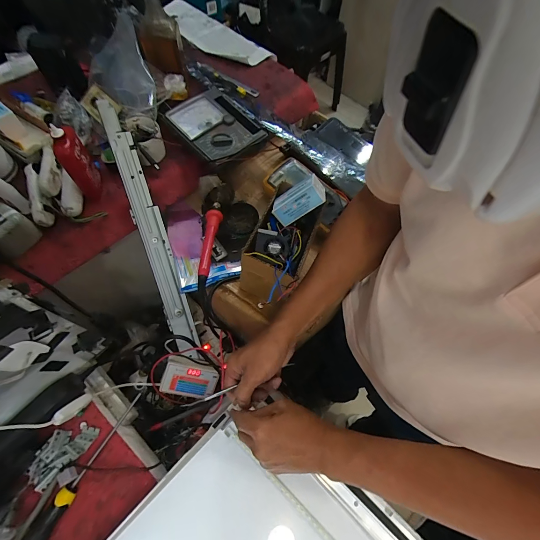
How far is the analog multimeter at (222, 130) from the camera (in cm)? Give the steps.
Endpoints: (165, 114), (267, 136)
True span ~ 19.2 cm
Span in the image = sqrt((267 - 165)**2 + (136 - 114)**2) = 104 px
Focal length ~ 300 px
Distance from the camera = focal length * true span / span in the image = 300 * 19.2 / 104 = 55.4 cm
